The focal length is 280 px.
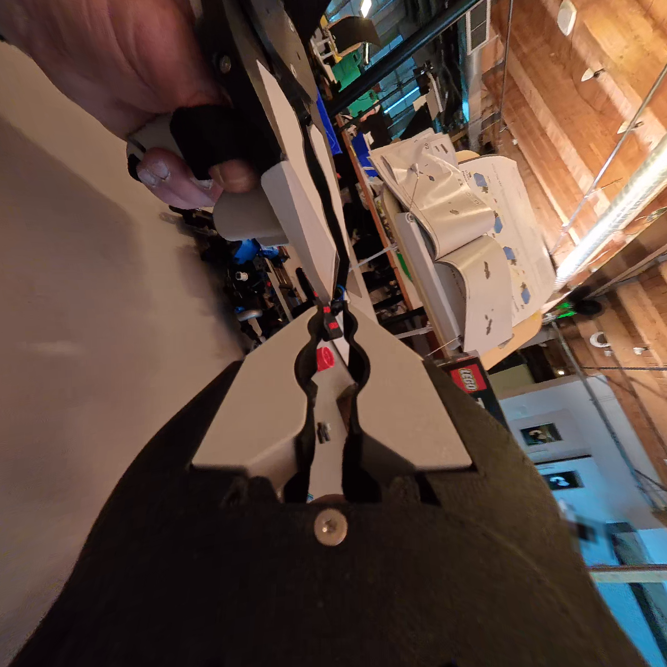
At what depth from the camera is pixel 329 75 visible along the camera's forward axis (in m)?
2.337

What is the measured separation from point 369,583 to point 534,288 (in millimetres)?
600

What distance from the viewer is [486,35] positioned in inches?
172.10

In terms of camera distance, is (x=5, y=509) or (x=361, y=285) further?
(x=361, y=285)

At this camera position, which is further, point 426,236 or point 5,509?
point 426,236

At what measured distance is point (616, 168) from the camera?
3.466 m

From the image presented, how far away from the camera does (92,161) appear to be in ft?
0.676

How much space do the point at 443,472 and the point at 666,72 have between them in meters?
3.818

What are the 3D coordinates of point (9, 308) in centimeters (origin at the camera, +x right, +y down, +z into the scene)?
(-16.2, -1.3, 14.0)

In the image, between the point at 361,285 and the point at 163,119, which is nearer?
the point at 163,119

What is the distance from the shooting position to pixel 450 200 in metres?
0.422

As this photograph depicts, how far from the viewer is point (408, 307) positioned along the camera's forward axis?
183.7 centimetres

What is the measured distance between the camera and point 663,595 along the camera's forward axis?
4.137 m

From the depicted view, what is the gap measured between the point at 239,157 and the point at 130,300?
134 millimetres

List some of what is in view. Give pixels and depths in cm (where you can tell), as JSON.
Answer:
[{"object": "pin", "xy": [338, 304]}, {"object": "open booklet", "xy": [462, 231], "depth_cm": 41.5}]

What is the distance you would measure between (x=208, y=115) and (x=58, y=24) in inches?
2.90

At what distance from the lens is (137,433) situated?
16.8cm

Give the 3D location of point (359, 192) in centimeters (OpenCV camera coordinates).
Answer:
(21.5, -119.0, 235.8)
